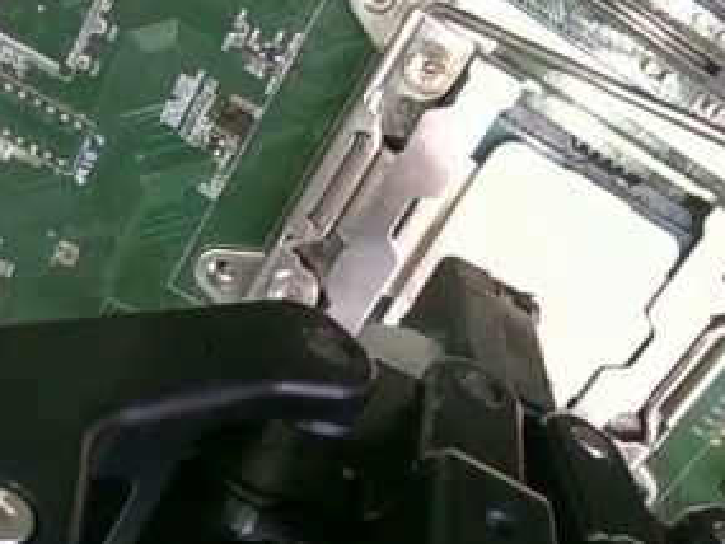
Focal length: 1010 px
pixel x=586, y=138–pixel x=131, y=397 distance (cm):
11
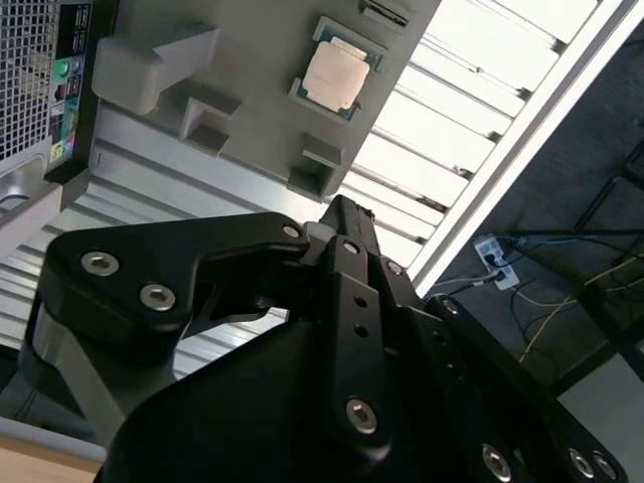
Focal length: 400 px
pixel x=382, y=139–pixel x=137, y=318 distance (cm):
31
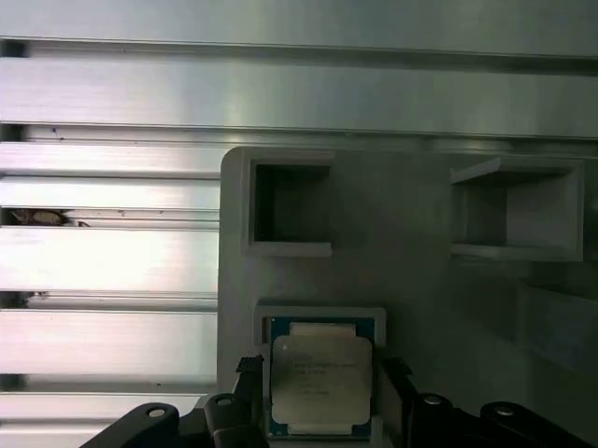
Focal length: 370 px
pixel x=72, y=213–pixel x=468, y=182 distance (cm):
19
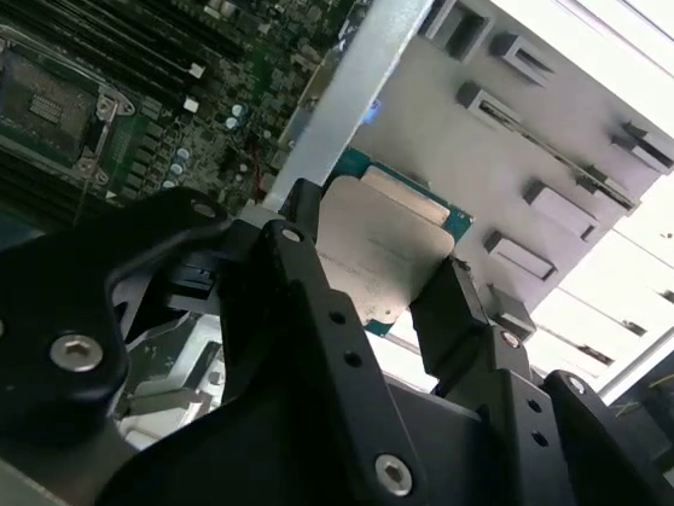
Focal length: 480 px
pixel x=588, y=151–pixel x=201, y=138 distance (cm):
27
